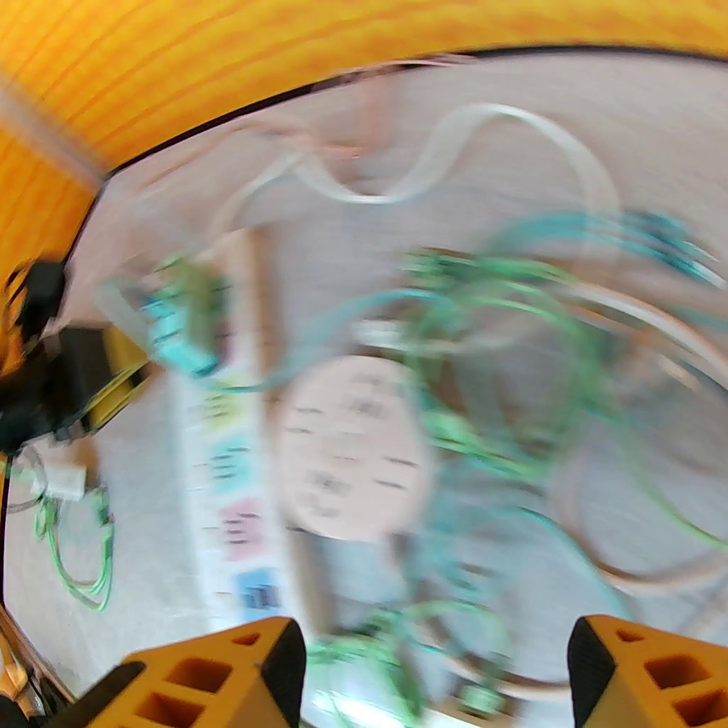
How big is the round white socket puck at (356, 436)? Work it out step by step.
Actual size ≈ 10.0 cm
Edges: (356, 355), (356, 542)
Size in the image = 542 − 355 = 187 px
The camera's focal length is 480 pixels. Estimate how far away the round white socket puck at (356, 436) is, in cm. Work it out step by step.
Distance from the camera = focal length × actual size ÷ size in the image = 480 × 10.0 ÷ 187 = 25.7 cm
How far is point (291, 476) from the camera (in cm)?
25.8
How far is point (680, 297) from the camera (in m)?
0.235
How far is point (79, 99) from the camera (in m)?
0.447
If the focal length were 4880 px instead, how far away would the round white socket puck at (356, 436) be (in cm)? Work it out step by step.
Distance from the camera = focal length × actual size ÷ size in the image = 4880 × 10.0 ÷ 187 = 261.0 cm
